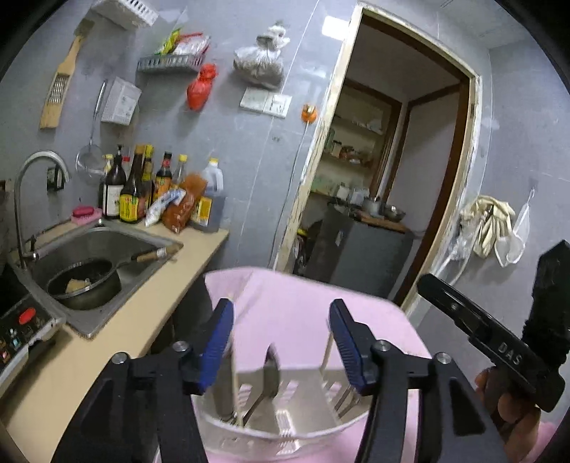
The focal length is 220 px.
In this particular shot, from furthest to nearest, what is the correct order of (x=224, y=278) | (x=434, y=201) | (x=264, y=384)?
(x=434, y=201) → (x=224, y=278) → (x=264, y=384)

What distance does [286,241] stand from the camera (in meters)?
0.874

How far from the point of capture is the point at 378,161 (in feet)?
6.272

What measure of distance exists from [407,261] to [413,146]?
1009 mm

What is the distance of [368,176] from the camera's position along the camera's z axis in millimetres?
2053

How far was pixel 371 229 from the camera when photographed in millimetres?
1226

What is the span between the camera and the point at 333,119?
6.095ft

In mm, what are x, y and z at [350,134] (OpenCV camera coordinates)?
(688, -1147, 1931)

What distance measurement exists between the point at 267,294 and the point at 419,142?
1.759m

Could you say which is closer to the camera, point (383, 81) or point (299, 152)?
point (299, 152)

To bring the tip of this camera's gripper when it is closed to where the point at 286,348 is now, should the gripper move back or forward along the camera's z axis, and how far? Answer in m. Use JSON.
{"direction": "forward", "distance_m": 0.245}

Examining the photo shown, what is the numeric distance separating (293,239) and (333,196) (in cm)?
131.3

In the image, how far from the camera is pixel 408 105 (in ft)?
5.085

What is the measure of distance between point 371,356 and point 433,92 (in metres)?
2.077

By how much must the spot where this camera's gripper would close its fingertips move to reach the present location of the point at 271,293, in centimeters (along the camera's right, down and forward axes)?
(-2.2, 6.8, 35.6)

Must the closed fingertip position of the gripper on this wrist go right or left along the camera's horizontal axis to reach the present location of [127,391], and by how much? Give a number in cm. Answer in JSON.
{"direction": "left", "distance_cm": 5.3}

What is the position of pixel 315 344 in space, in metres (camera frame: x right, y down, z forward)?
(0.067, 0.194, 0.406)

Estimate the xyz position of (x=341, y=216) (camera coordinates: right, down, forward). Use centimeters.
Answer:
(38.8, -20.5, 139.5)

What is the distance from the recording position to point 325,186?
2060 millimetres

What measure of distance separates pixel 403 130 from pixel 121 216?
2230 millimetres

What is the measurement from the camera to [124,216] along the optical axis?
59.8cm

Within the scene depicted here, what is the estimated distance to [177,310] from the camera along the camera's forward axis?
0.917 meters

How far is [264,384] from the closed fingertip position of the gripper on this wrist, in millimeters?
101

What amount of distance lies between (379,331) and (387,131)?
2.034 m

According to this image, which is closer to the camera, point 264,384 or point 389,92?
point 264,384

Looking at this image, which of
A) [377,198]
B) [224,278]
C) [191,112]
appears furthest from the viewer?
[377,198]

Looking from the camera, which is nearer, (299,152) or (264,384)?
(264,384)
